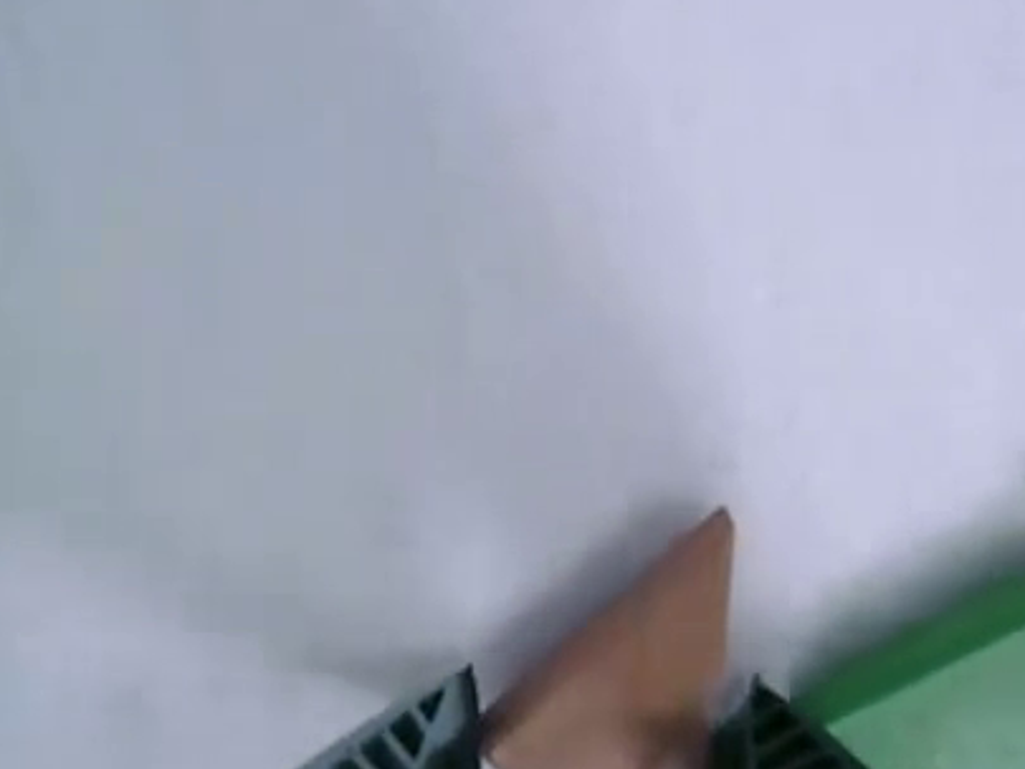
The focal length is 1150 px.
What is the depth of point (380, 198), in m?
0.11
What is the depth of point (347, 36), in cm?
10.3
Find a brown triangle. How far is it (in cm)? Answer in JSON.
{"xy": [601, 732], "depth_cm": 11.9}
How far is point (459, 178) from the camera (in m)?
0.11
